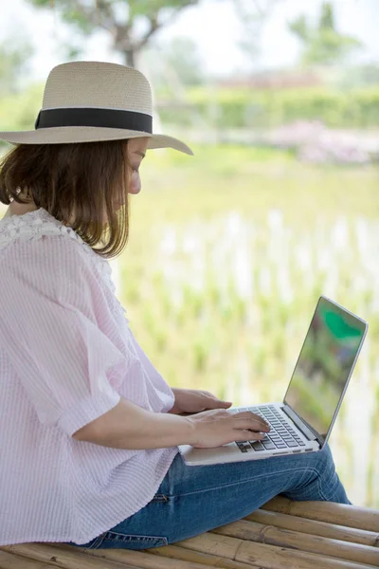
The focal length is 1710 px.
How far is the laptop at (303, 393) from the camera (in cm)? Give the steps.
Edges: (339, 305), (192, 464)
True size ≈ 33.6 cm
Size in the image = √((339 − 192)² + (464 − 305)²) = 217 px
Depth = focal length × true size / size in the image = 1710 × 33.6 / 217 = 264.8 cm
